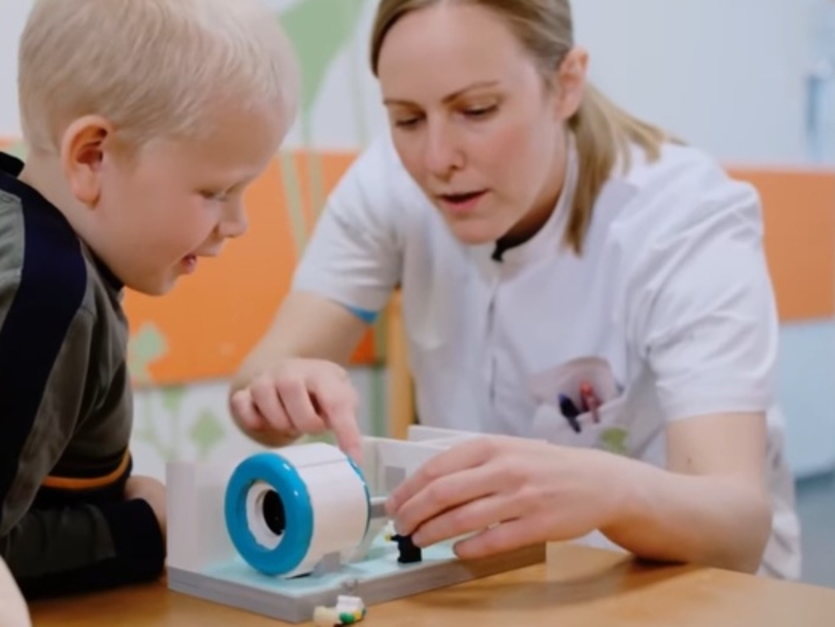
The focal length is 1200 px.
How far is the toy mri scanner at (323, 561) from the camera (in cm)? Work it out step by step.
Edge pixels: (191, 594), (540, 544)
True span ≈ 21.1 cm
Span in pixels = √((540 - 191)² + (594 - 544)²) = 353 px
Distance from the camera = focal length · true span / span in pixels = 1200 · 21.1 / 353 = 71.7 cm
